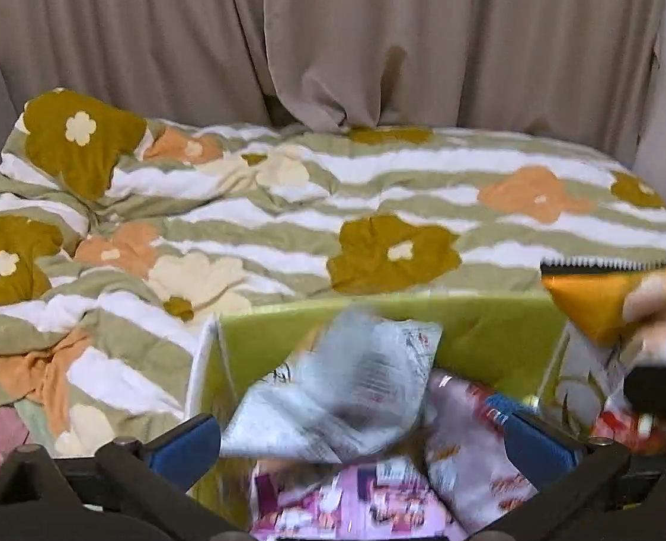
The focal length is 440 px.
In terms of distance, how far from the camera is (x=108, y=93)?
1.17 meters

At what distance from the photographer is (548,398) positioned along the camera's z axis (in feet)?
0.97

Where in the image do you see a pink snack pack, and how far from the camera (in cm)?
(354,503), 19.6 cm

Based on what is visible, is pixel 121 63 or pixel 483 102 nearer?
pixel 121 63

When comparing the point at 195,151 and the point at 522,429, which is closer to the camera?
the point at 522,429

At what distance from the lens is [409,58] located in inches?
43.01

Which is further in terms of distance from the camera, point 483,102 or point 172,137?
point 483,102

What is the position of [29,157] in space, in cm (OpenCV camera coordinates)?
(-70.3, -27.9, 82.6)

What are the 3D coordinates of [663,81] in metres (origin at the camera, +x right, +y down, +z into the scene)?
(1.049, -0.655, 1.042)

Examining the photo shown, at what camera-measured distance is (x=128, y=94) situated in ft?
3.90

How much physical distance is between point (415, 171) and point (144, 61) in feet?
2.85

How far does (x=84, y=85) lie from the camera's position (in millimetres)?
1130

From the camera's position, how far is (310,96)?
1.15 m

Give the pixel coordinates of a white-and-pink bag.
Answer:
(466, 461)

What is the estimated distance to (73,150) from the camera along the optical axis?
0.84 metres

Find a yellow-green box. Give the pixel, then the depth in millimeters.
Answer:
(490, 331), 282 millimeters

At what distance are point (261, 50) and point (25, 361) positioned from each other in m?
0.95

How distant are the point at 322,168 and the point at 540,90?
78.2cm

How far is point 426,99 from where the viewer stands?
1.22 m

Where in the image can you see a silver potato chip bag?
(342, 384)

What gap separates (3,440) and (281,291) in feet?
1.64
